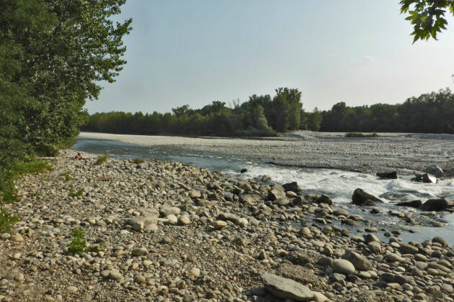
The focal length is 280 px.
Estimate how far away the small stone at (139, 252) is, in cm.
608.2
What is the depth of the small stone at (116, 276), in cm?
510.5
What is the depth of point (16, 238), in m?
6.090
